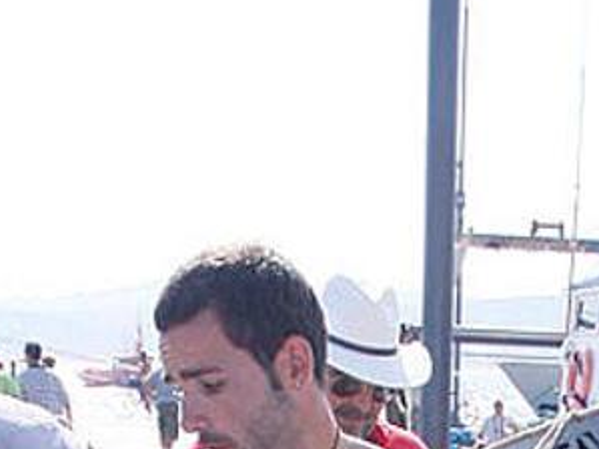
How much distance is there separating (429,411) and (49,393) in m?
7.83

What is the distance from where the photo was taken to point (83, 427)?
22921 mm

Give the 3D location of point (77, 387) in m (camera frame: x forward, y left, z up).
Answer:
(46.16, 7.20, -5.34)

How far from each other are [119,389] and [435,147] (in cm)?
4277

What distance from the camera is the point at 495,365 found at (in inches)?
1794

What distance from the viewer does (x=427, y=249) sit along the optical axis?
19.1ft

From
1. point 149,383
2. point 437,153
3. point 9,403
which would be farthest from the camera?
point 149,383

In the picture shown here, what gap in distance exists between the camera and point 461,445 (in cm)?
2261

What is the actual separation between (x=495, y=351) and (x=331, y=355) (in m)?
45.0

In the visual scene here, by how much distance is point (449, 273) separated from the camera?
586 cm

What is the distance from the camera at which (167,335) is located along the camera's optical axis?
7.61 ft

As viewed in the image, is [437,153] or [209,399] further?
[437,153]

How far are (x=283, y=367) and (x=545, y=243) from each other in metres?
29.7

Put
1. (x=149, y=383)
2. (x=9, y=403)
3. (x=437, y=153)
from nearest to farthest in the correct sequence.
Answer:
(x=9, y=403)
(x=437, y=153)
(x=149, y=383)

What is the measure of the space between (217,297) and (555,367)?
43898 millimetres

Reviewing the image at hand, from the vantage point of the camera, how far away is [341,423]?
3484 millimetres

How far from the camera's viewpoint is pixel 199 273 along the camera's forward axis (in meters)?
2.30

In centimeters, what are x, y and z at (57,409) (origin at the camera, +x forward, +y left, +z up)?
(1361, 231, -179)

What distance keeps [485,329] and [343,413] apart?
2960cm

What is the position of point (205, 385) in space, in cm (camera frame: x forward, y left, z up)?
(227, 15, -26)

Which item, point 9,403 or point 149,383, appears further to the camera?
point 149,383

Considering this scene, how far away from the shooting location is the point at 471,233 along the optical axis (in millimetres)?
31928
